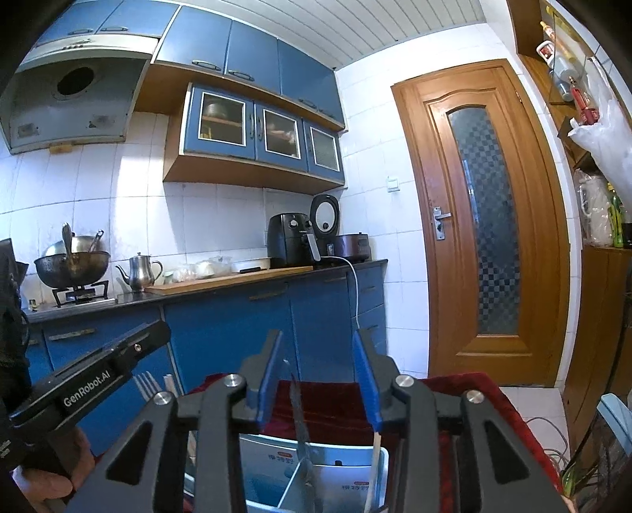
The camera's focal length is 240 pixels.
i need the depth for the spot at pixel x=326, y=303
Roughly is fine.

106 centimeters

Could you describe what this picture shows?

A black gripper reaches toward a light blue container of utensils on a dark red cloth, in a white-tiled kitchen with blue cabinets and a wooden door.

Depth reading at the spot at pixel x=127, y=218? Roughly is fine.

84 centimeters

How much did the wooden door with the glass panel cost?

I can't tell the door's price from a photo.

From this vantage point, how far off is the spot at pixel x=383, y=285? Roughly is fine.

148 centimeters

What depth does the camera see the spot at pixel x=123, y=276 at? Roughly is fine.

79 centimeters

